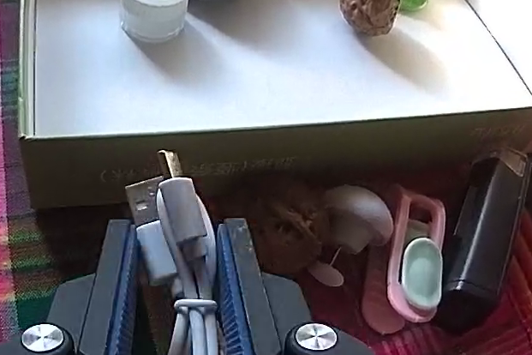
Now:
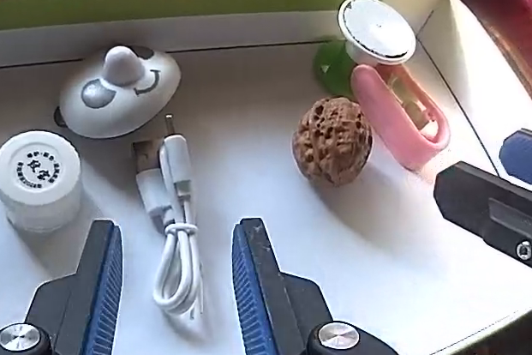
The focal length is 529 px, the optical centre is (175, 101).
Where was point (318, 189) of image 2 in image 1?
[360, 36]
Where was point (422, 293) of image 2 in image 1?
hidden
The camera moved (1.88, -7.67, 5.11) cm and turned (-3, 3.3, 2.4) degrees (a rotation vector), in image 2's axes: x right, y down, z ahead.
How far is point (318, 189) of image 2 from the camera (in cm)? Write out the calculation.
In image 1: (360, 36)
Lens distortion: too large to triangulate
Estimated depth ~ 18.5 cm
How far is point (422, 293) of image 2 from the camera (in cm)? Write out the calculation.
In image 1: hidden, so can't triangulate
Estimated depth ~ 16.4 cm
